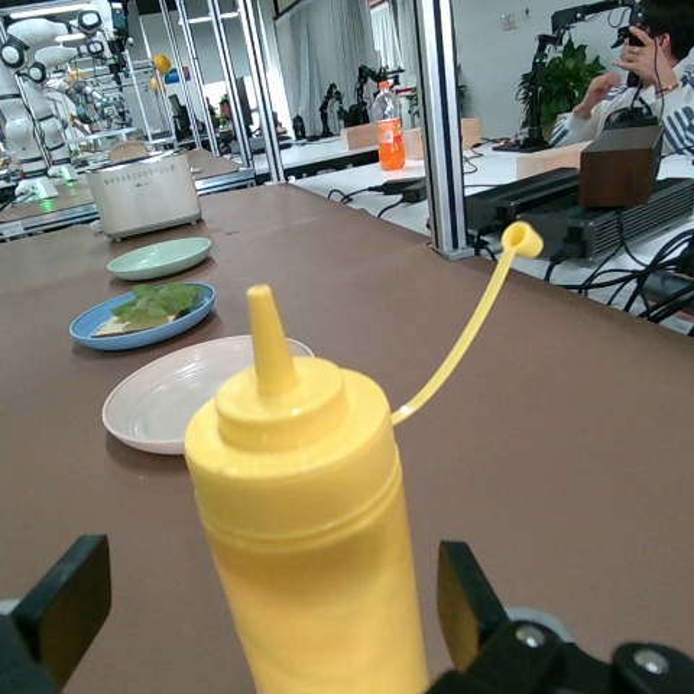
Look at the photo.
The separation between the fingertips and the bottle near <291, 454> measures 0.041 metres.
